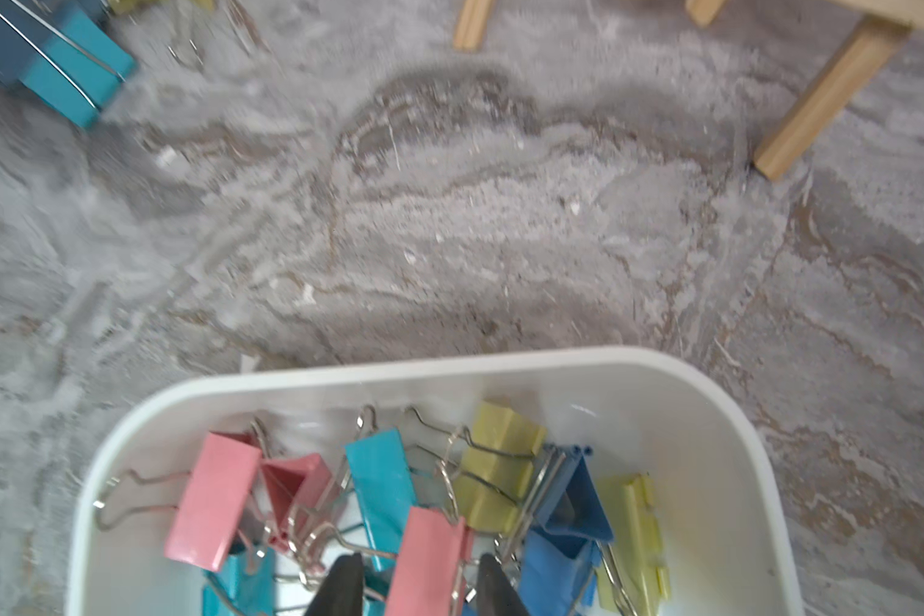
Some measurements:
### the spot where the blue clip seen at (x=376, y=455) is: what camera-relative move (left/right, up/down, forward/back) gets the yellow clip seen at (x=628, y=497) there? No need to be exact.
left by 11 cm, then up by 2 cm, then back by 1 cm

### To get to the pink clip seen at (x=221, y=480), must the yellow clip seen at (x=628, y=497) move right or left in the picture?
left

### Is the pink clip seen at (x=221, y=480) less than 1 cm wide?
nope

